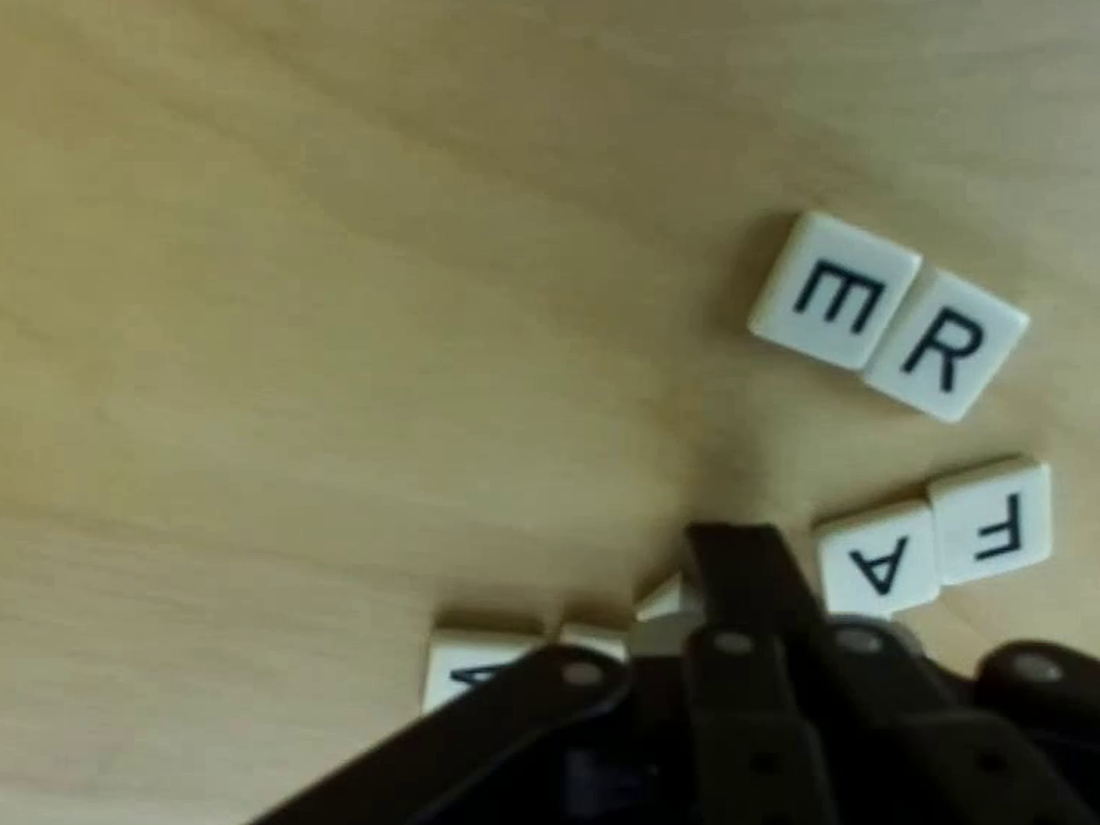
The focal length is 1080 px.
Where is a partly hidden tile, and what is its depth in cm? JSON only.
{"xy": [467, 646], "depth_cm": 17.4}
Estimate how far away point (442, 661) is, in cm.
17.4
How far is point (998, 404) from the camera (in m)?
0.167
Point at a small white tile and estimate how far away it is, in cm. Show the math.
Location: (954, 336)
Endpoints: (911, 404), (982, 290)
Size in the image = sqrt((982 - 911)^2 + (404 - 290)^2) = 134 px
Actual size: about 1.9 cm
Depth = focal length * actual size / size in the image = 1080 * 1.9 / 134 = 15.3 cm
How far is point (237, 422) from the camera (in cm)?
15.5
